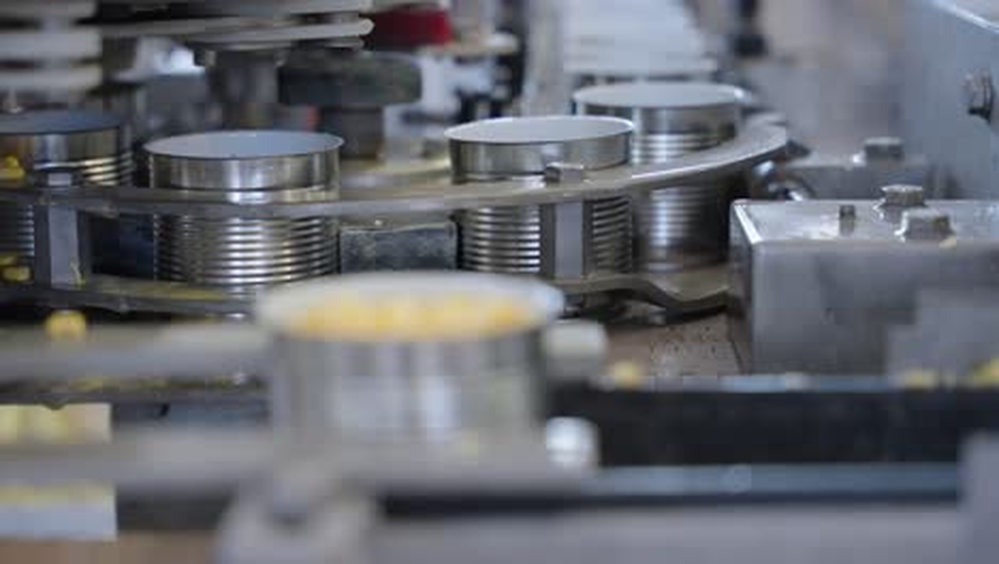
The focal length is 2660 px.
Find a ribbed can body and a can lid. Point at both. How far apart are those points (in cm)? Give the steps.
Ribbed can body: at (244, 238), depth ≈ 102.6 cm
Can lid: at (244, 144), depth ≈ 111.1 cm
Offset in the image plane ≈ 4.2 cm
Depth offset = 111.1 - 102.6 = 8.5 cm
Total distance = √(offset in the image plane² + depth offset²) = √(4.2² + 8.5²) = 9.5 cm
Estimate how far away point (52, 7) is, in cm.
87.0
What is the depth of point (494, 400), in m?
0.74
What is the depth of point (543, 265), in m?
1.05
